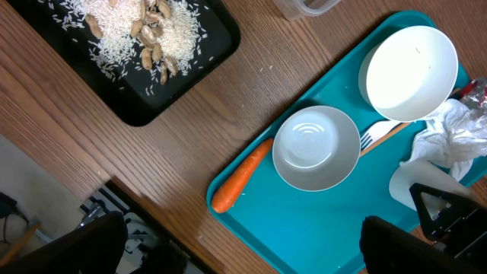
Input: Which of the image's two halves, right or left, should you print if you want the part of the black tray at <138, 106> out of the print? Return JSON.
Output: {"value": "right"}
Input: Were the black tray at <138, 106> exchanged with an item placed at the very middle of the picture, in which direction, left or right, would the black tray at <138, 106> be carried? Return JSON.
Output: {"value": "right"}
